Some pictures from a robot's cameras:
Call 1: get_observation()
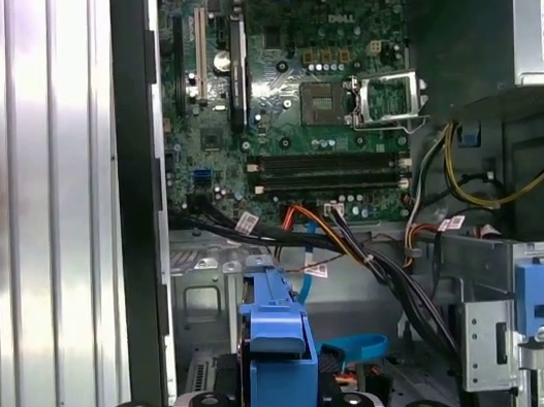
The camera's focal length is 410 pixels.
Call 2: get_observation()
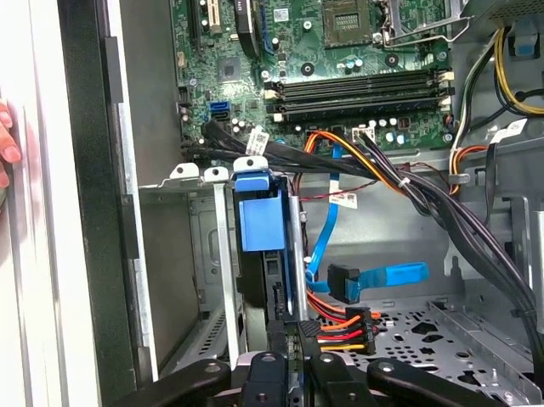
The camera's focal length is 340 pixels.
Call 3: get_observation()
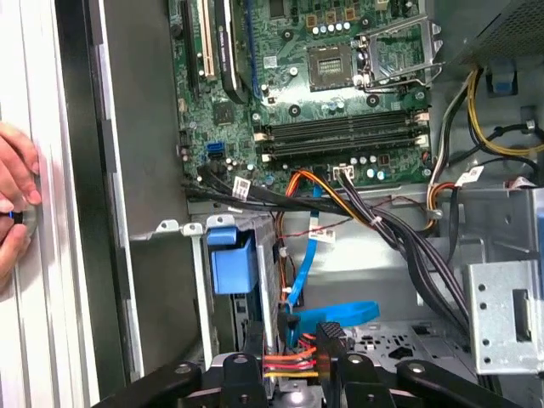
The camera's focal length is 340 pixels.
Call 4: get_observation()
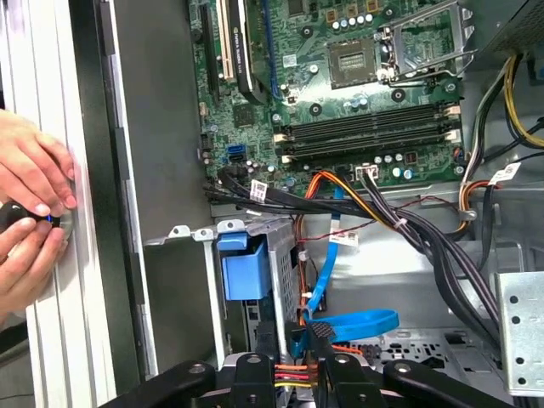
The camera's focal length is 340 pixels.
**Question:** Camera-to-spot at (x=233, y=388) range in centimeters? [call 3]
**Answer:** 9.3 cm

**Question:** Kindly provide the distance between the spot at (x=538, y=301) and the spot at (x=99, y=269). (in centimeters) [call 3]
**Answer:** 24.3 cm

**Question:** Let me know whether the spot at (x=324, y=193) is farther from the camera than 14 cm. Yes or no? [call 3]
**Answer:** yes

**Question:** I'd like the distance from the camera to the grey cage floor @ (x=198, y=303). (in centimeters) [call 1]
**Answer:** 40.9 cm

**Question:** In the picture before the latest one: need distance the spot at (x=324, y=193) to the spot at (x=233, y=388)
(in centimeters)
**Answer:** 21.8 cm

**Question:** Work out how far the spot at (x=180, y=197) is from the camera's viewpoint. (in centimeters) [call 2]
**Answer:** 30.6 cm

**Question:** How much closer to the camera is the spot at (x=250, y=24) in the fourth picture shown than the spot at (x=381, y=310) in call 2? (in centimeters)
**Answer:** 5.2 cm

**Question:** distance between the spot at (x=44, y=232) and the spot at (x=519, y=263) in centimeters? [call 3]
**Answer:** 46.0 cm

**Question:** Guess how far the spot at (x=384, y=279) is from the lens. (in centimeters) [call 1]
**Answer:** 35.7 cm

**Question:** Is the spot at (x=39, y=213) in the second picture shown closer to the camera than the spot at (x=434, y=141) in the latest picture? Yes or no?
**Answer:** no

